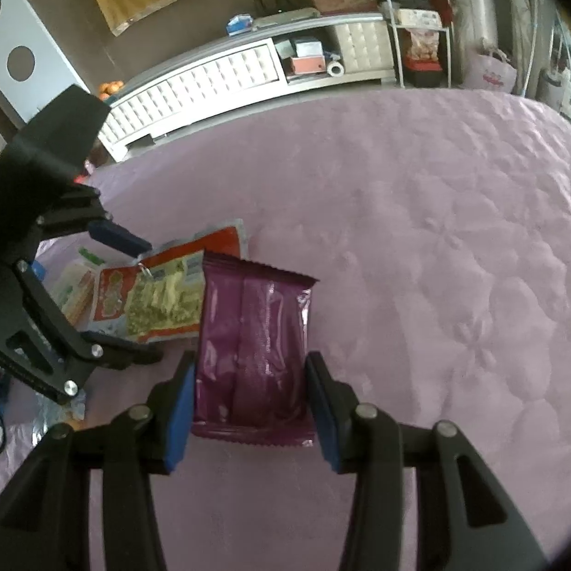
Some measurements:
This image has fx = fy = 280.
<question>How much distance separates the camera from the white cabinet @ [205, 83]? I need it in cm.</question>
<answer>Approx. 110.2 centimeters.</answer>
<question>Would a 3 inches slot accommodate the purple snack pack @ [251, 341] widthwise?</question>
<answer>Yes.</answer>
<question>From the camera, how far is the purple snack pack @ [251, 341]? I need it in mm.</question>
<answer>Approx. 111 millimeters.</answer>
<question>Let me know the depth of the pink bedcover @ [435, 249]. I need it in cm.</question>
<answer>Approx. 14.3 centimeters.</answer>
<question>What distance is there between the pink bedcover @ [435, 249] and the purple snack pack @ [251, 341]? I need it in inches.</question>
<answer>Approx. 4.9 inches.</answer>
